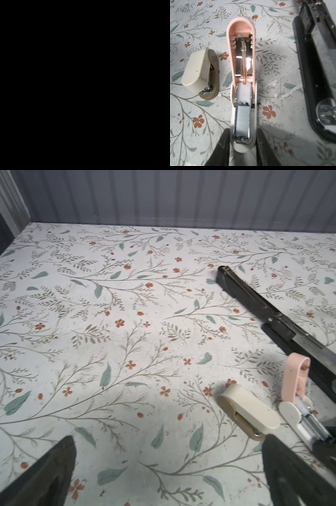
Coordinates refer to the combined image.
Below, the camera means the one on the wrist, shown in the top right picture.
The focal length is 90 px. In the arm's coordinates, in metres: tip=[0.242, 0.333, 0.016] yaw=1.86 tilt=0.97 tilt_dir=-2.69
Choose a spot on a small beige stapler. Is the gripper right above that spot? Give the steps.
Small beige stapler: at (197, 72)
Spot straight below the gripper: (242, 133)
Error right in the picture ~ -0.040 m
Error up in the picture ~ 0.055 m
Picture right, in the arm's axes = (cos(yaw), sin(yaw)) = (cos(1.86), sin(1.86)) = (-0.285, 0.958)
Picture up, in the arm's axes = (-sin(yaw), cos(yaw)) = (-0.958, -0.285)
Move = error right * picture right + error up * picture up = -0.040 * (-0.285, 0.958) + 0.055 * (-0.958, -0.285) = (-0.041, -0.054) m
Goal = tip + move = (0.242, 0.333) + (-0.041, -0.054) = (0.201, 0.279) m
Distance to move = sqrt((-0.041)**2 + (-0.054)**2) = 0.068 m
Lined up (within 0.02 m)? 0.068 >= 0.02, so no
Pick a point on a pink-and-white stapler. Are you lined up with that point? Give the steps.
Pink-and-white stapler: at (241, 57)
Spot straight below the gripper: (242, 133)
Error right in the picture ~ 0.011 m
Error up in the picture ~ 0.056 m
Picture right, in the arm's axes = (cos(yaw), sin(yaw)) = (cos(1.86), sin(1.86)) = (-0.285, 0.958)
Picture up, in the arm's axes = (-sin(yaw), cos(yaw)) = (-0.958, -0.285)
Move = error right * picture right + error up * picture up = 0.011 * (-0.285, 0.958) + 0.056 * (-0.958, -0.285) = (-0.057, -0.005) m
Goal = tip + move = (0.242, 0.333) + (-0.057, -0.005) = (0.185, 0.328) m
Distance to move = sqrt((-0.057)**2 + (-0.005)**2) = 0.057 m
Lined up (within 0.02 m)? 0.057 >= 0.02, so no
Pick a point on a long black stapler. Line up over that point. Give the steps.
Long black stapler: at (324, 72)
Spot straight below the gripper: (242, 133)
Error right in the picture ~ 0.083 m
Error up in the picture ~ 0.048 m
Picture right, in the arm's axes = (cos(yaw), sin(yaw)) = (cos(1.86), sin(1.86)) = (-0.285, 0.958)
Picture up, in the arm's axes = (-sin(yaw), cos(yaw)) = (-0.958, -0.285)
Move = error right * picture right + error up * picture up = 0.083 * (-0.285, 0.958) + 0.048 * (-0.958, -0.285) = (-0.070, 0.066) m
Goal = tip + move = (0.242, 0.333) + (-0.070, 0.066) = (0.172, 0.399) m
Distance to move = sqrt((-0.070)**2 + 0.066**2) = 0.096 m
Already lined up (within 0.02 m)? 0.096 >= 0.02, so no
